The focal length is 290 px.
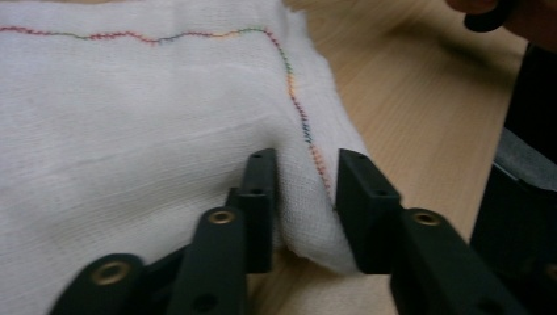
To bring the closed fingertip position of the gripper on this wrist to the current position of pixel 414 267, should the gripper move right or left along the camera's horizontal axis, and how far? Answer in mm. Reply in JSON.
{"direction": "right", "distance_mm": 18}

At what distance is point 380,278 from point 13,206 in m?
0.12

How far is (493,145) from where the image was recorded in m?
0.18

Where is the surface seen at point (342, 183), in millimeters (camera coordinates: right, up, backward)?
(20, -8, -88)

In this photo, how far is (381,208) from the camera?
2.75 inches

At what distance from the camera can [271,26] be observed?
5.64 inches

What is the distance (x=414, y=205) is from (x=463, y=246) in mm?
83

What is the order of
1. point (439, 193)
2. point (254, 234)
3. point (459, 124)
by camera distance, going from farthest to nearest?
point (459, 124)
point (439, 193)
point (254, 234)

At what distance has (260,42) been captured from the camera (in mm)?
134

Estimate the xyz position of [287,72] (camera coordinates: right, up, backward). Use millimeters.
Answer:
(4, 39, -132)

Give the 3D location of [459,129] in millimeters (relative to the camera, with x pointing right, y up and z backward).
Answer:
(115, 18, -182)

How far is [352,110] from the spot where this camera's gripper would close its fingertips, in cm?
6.8

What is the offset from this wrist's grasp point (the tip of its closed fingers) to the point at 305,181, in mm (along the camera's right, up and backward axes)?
(-1, -6, 19)

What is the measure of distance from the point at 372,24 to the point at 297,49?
0.10 m

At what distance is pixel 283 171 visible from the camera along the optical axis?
3.68 inches

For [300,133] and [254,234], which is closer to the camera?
[254,234]

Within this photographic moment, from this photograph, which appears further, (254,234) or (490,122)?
(490,122)

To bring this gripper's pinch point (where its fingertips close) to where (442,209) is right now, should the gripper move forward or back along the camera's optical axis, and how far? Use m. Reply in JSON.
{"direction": "forward", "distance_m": 0.033}

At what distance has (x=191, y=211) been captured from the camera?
3.43 inches

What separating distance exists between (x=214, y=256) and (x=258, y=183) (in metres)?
0.02

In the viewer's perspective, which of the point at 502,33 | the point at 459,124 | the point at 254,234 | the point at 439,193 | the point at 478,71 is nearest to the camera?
the point at 254,234

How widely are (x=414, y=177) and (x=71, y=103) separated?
153 mm

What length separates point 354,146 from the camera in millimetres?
113

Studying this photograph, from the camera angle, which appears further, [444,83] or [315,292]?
[444,83]

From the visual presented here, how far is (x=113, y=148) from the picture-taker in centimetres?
8.5

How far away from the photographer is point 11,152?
8.1 centimetres
